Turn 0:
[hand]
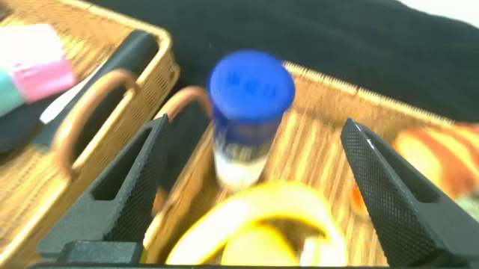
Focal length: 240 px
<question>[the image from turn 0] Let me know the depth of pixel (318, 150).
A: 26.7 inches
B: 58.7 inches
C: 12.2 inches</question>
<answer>C</answer>
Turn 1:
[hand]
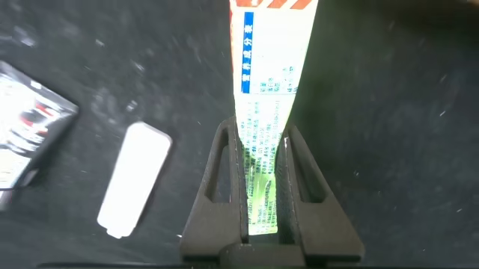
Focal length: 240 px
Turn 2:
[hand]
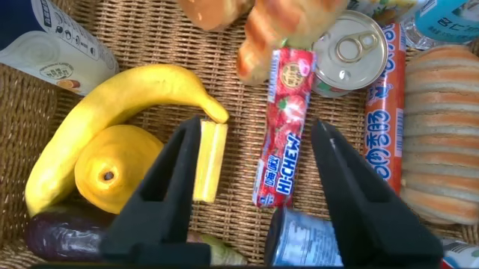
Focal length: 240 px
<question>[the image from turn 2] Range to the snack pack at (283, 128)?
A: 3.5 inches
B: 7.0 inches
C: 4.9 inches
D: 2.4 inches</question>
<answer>B</answer>
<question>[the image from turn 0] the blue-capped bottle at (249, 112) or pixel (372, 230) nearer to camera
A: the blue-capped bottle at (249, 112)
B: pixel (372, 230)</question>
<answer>A</answer>
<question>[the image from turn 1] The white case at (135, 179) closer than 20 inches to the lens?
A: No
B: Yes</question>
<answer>B</answer>
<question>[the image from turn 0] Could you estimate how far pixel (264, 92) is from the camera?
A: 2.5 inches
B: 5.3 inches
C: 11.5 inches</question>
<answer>B</answer>
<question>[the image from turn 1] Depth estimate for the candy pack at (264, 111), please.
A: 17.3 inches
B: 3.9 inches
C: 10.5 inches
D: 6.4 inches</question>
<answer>B</answer>
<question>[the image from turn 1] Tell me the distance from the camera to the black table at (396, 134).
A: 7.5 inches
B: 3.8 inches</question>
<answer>A</answer>
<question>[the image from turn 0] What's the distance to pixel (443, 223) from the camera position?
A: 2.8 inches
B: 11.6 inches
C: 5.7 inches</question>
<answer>A</answer>
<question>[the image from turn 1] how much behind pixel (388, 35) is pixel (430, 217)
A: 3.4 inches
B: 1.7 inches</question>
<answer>B</answer>
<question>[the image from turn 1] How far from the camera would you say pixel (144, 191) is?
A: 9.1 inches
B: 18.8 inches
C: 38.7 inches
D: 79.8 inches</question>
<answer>A</answer>
